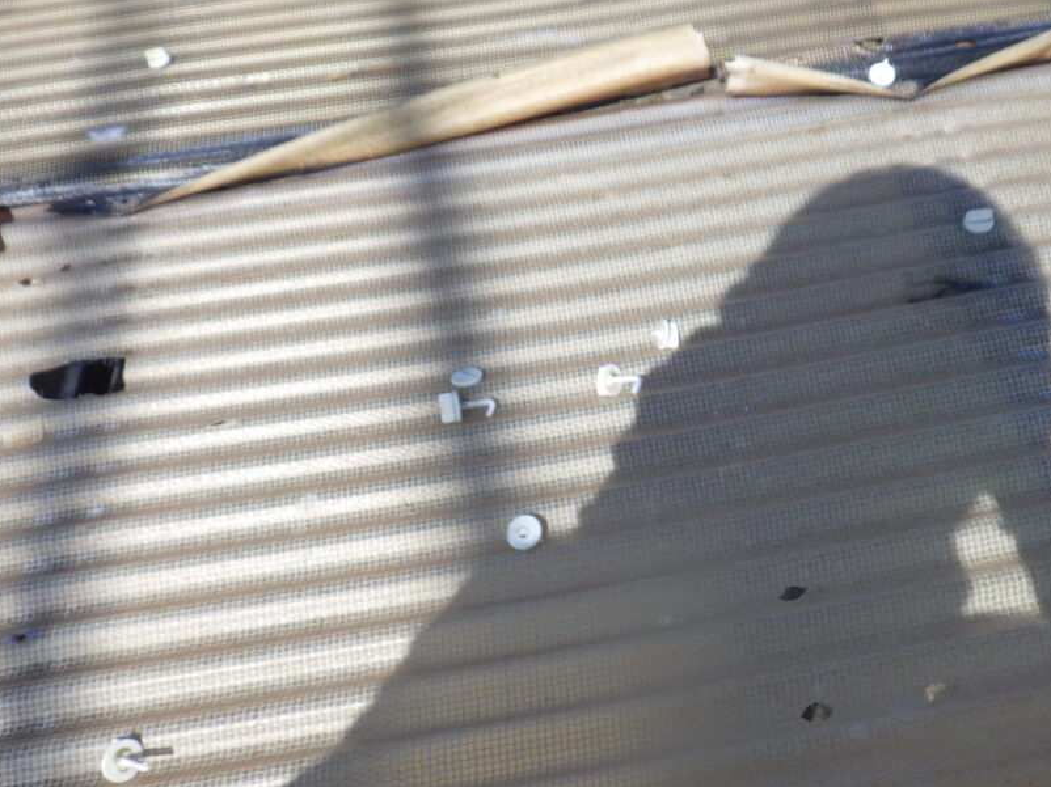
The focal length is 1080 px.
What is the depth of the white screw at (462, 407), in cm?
66.1
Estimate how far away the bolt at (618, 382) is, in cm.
66.3
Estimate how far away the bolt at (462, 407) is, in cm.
66.1
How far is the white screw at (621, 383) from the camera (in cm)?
66.3
